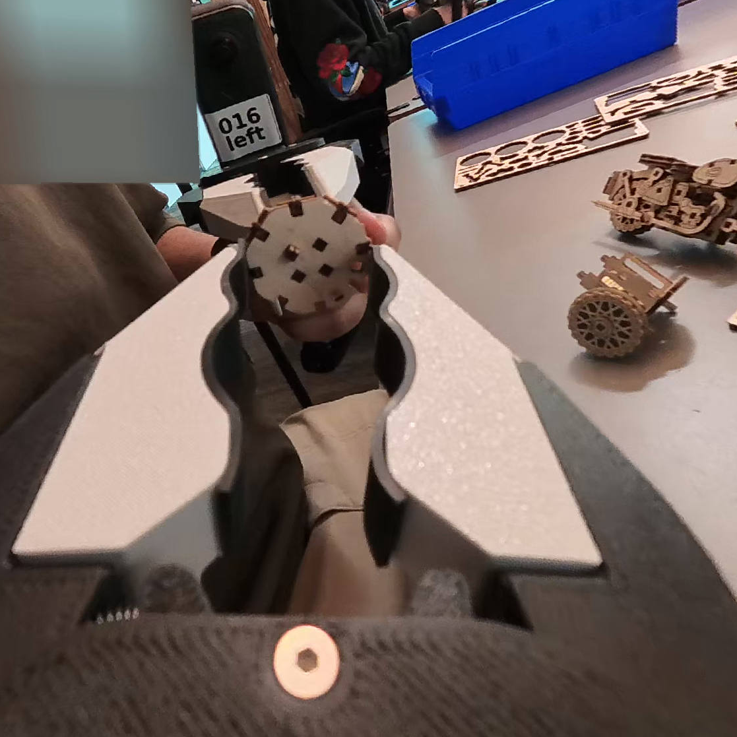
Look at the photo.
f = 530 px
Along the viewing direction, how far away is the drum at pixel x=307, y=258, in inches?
5.5 in
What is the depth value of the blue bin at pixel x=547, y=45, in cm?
60.1 cm
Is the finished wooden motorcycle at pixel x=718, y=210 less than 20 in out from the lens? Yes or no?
Yes
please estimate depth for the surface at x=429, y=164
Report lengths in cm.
60.4 cm
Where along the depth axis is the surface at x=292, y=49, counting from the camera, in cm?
109.8 cm
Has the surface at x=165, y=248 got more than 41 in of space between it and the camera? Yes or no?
No
